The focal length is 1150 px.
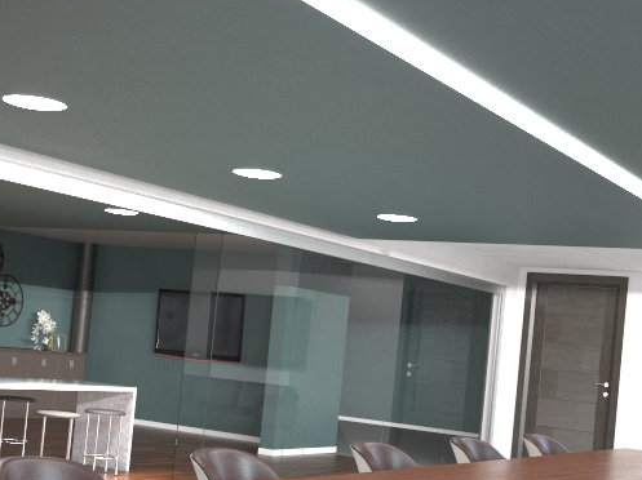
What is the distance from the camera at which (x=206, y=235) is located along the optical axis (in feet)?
24.2

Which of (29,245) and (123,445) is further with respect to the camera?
(29,245)

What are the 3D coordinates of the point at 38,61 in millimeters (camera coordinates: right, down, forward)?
(-939, -592, 3826)

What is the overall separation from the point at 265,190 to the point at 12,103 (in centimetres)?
217

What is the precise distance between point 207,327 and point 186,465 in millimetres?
903

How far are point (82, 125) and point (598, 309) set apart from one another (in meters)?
7.57

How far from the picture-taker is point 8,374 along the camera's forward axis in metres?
13.2

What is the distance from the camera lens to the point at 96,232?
12900 millimetres

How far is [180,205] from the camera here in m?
7.10

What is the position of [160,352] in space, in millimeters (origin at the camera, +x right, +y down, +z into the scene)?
(-1970, 1389, 13974)

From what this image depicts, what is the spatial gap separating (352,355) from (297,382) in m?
0.82

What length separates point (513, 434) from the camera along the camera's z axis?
38.2 feet

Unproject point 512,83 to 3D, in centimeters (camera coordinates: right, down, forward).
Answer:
(58, -48, 355)

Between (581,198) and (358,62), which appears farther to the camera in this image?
(581,198)

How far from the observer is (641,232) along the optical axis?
6883mm

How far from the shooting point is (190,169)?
599cm

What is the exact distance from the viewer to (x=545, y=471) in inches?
205

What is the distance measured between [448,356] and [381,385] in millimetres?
1329

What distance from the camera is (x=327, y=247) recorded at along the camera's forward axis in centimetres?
866

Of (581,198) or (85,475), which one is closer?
(85,475)

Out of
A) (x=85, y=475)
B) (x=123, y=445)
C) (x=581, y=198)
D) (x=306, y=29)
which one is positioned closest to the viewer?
(x=306, y=29)

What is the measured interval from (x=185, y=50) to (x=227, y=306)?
13.8 feet

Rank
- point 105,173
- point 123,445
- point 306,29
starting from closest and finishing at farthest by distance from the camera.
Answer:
point 306,29
point 105,173
point 123,445
